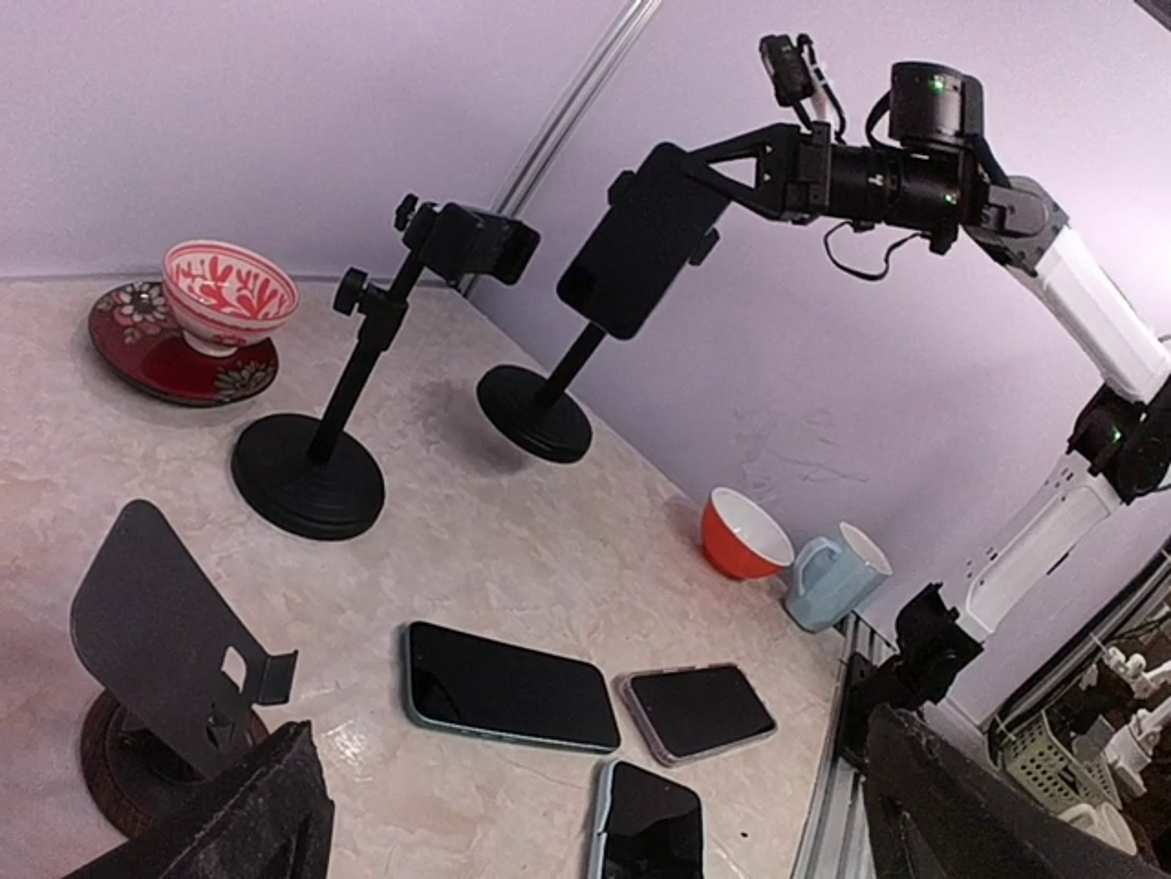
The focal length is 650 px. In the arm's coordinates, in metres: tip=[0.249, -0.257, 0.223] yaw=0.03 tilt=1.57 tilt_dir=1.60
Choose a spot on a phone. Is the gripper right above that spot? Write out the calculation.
Phone: at (472, 685)
Going straight down, the gripper lands: below the image
Gap right in the image ≈ 0.047 m
Gap up in the image ≈ 0.195 m
Image right, in the arm's axes = (cos(yaw), sin(yaw)) = (cos(0.03), sin(0.03)) = (1.000, 0.030)
Image up, in the arm's axes = (-sin(yaw), cos(yaw)) = (-0.030, 1.000)
Move = gap right × image right + gap up × image up = 0.047 × (1.000, 0.030) + 0.195 × (-0.030, 1.000) = (0.041, 0.196) m
New position = tip + move = (0.249, -0.257) + (0.041, 0.196) = (0.290, -0.061) m
Length of the move = √(0.041² + 0.196²) = 0.200 m
Lined up (within 0.02 m)? 0.200 ≥ 0.02, so no
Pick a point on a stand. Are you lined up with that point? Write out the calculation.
Stand: at (302, 471)
Going straight down, the gripper lands: below the image
Gap right in the image ≈ -0.103 m
Gap up in the image ≈ 0.287 m
Image right, in the arm's axes = (cos(yaw), sin(yaw)) = (cos(0.03), sin(0.03)) = (1.000, 0.030)
Image up, in the arm's axes = (-sin(yaw), cos(yaw)) = (-0.030, 1.000)
Move = gap right × image right + gap up × image up = -0.103 × (1.000, 0.030) + 0.287 × (-0.030, 1.000) = (-0.112, 0.284) m
New position = tip + move = (0.249, -0.257) + (-0.112, 0.284) = (0.137, 0.027) m
Length of the move = √((-0.112)² + 0.284²) = 0.305 m
Lined up (within 0.02 m)? 0.305 ≥ 0.02, so no
